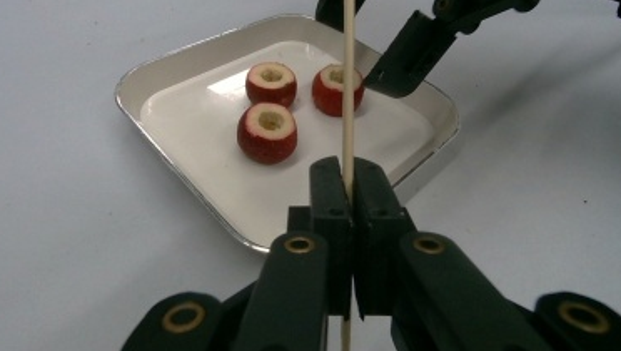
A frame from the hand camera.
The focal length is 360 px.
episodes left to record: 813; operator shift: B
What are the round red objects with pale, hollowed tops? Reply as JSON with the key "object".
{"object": "cored apples"}
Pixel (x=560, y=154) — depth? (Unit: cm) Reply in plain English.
The depth is 21.9 cm.
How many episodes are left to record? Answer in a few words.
813 episodes
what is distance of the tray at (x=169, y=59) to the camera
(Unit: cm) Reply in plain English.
21.1 cm, roughly.
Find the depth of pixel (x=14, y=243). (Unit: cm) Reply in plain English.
I'd say 14.9 cm.
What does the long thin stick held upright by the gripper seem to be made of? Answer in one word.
Wood
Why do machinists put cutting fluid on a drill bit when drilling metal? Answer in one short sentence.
It cools and lubricates the bit so that it cuts better and lasts longer.
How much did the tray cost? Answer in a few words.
Can't tell from the photo.
